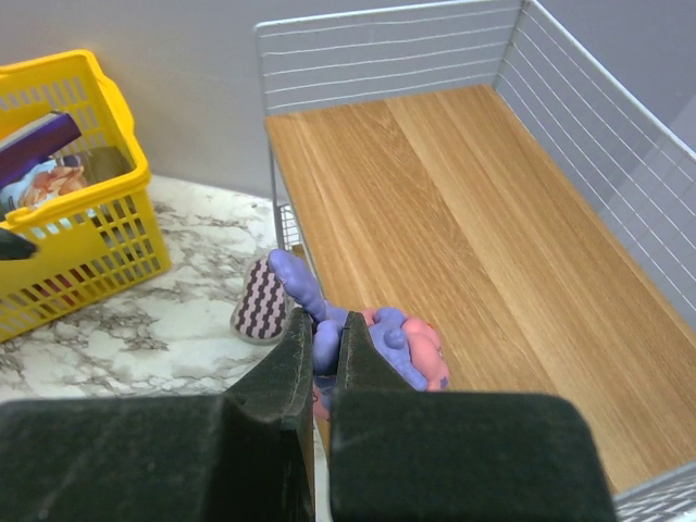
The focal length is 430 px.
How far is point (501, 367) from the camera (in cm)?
21.8
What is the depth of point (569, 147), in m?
0.296
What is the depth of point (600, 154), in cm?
27.2
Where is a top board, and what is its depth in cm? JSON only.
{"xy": [457, 219], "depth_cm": 27.1}
